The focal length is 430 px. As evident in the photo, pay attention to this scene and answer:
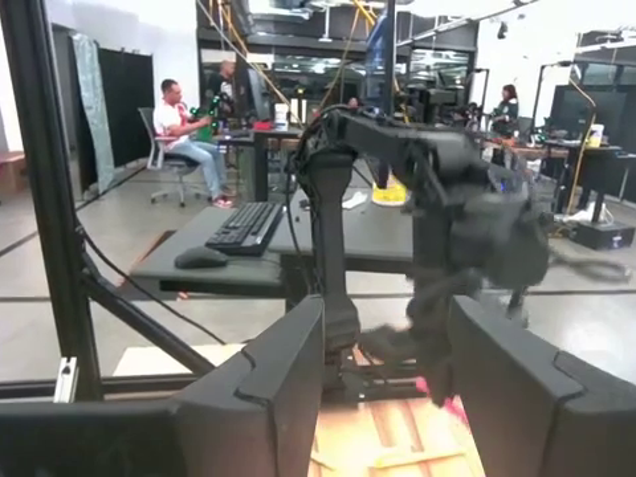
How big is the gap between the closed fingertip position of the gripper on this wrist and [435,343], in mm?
328

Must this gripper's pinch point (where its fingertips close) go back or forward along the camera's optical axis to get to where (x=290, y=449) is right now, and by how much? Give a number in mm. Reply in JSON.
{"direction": "back", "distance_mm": 38}

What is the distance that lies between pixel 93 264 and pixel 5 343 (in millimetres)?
2274

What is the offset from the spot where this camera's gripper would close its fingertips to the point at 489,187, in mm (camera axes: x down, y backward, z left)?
(-68, -288, -145)

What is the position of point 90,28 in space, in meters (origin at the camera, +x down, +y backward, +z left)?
(-2.511, -5.284, 2.700)

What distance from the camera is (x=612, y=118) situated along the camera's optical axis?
436.9 centimetres

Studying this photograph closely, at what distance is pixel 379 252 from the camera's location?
993 millimetres

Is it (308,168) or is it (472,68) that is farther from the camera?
(472,68)

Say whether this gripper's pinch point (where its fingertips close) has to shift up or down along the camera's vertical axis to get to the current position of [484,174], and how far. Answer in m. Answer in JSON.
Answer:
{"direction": "up", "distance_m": 0.082}

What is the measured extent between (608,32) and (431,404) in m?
6.349

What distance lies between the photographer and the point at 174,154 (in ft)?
16.444

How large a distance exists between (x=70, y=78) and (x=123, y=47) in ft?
2.563

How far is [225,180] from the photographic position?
16.603 ft

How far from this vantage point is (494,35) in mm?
5576

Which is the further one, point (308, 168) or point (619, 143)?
point (619, 143)

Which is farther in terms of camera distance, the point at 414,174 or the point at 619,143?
the point at 619,143

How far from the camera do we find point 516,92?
5.488 metres

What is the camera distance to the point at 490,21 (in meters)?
5.586

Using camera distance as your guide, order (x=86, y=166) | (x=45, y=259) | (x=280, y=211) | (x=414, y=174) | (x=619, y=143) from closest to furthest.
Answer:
(x=414, y=174)
(x=45, y=259)
(x=280, y=211)
(x=619, y=143)
(x=86, y=166)

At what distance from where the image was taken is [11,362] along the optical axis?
2209mm

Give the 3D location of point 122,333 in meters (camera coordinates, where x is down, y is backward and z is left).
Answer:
(0.538, -2.496, 1.102)

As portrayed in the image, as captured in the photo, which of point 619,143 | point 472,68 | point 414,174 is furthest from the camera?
point 472,68

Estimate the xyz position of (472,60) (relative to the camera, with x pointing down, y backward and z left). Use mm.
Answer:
(-2440, -5700, -2118)

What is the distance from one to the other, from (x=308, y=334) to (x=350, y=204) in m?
1.303

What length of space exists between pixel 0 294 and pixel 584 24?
261.04 inches

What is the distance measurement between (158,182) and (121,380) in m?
5.655

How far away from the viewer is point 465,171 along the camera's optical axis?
0.400 m
